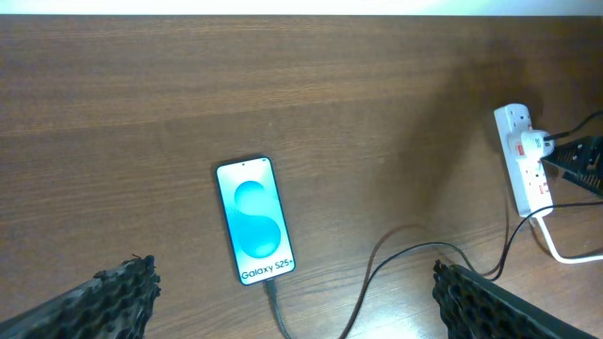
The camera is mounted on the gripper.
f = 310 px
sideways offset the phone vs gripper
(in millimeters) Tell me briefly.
Maybe 55 millimetres left.
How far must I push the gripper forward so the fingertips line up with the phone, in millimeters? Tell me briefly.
About 249 millimetres, forward only.
